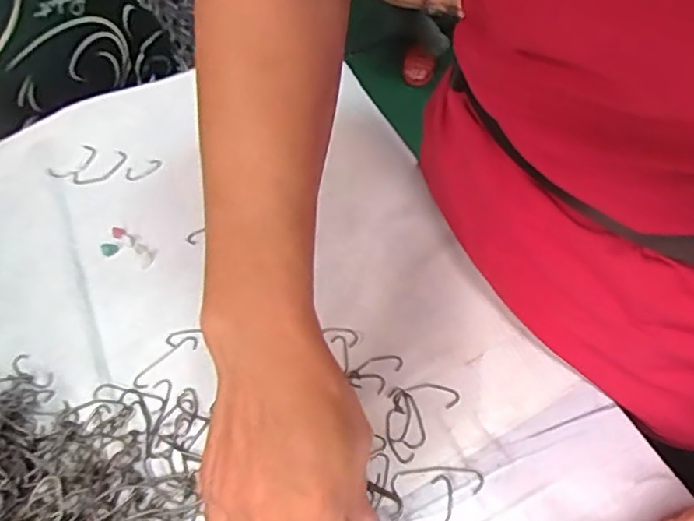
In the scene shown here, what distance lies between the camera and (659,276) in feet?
0.849

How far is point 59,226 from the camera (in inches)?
19.51

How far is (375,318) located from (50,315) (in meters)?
0.227

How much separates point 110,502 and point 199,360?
0.303ft

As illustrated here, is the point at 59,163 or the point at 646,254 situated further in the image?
the point at 59,163

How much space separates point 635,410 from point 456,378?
0.104 m

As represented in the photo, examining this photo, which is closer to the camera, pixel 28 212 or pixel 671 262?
pixel 671 262

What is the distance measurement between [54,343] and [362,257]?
0.211 meters

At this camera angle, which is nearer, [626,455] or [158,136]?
[626,455]

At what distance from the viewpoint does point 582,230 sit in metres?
0.272

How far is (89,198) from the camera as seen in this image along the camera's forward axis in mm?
513

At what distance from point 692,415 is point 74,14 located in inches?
26.37

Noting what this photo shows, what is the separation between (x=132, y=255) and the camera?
0.466m

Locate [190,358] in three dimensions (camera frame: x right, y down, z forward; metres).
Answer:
(-0.096, 0.063, 0.402)

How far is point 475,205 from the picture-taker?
0.327 m

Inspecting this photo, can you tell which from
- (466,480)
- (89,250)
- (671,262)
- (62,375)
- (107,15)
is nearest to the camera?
(671,262)

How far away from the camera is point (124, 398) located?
39.4 centimetres

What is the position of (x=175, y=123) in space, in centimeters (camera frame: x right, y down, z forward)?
(-14.1, -11.7, 54.6)

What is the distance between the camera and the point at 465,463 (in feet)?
1.043

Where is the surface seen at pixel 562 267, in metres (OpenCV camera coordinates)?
(0.111, 0.004, 0.287)

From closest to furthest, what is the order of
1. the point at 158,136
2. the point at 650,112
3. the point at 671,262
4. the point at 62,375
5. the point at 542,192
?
1. the point at 650,112
2. the point at 671,262
3. the point at 542,192
4. the point at 62,375
5. the point at 158,136

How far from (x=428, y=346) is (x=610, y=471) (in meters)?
0.128

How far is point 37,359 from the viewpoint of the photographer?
0.427 m
